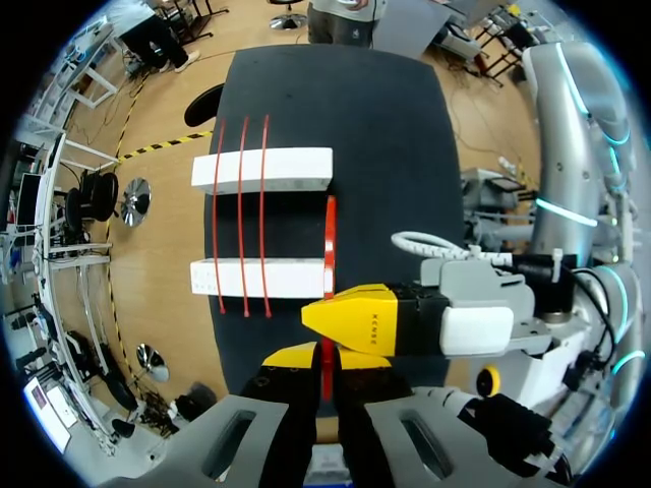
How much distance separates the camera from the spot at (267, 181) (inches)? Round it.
That's 15 in.
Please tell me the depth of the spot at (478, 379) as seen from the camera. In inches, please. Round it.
4 in from the camera.
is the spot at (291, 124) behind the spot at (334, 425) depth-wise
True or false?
false
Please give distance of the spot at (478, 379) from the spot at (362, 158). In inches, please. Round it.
I get 20 in.
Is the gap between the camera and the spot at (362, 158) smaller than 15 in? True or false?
false
